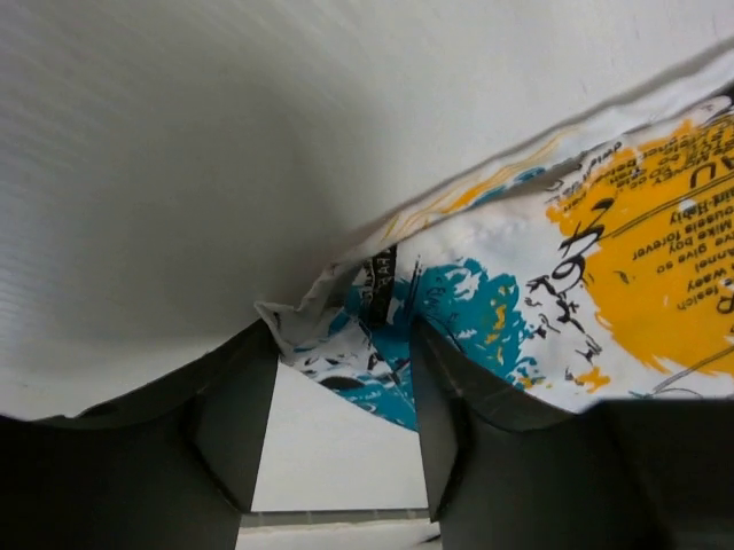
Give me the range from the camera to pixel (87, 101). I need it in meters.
0.082 m.
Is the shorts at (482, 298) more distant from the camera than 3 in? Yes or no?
Yes.
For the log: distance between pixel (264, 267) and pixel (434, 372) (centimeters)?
5.7 cm.
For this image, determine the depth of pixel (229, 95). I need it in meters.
0.087 m.
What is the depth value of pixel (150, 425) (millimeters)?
63 mm.
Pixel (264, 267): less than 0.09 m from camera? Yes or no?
No.
